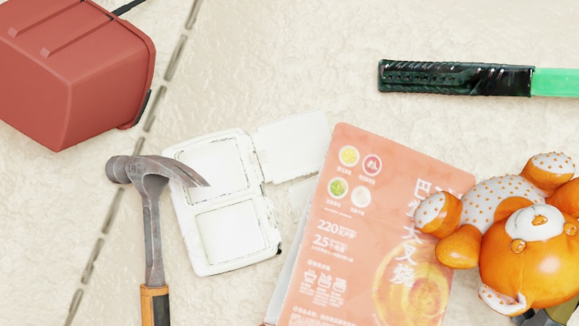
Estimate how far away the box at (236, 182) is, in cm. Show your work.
Edge pixels: (169, 188), (329, 145)
Actual size: about 17.0 cm
Size in the image = sqrt((329 - 169)^2 + (188 - 145)^2) = 166 px
Focal length: about 750 px
Distance = focal length * actual size / size in the image = 750 * 17.0 / 166 = 76.8 cm
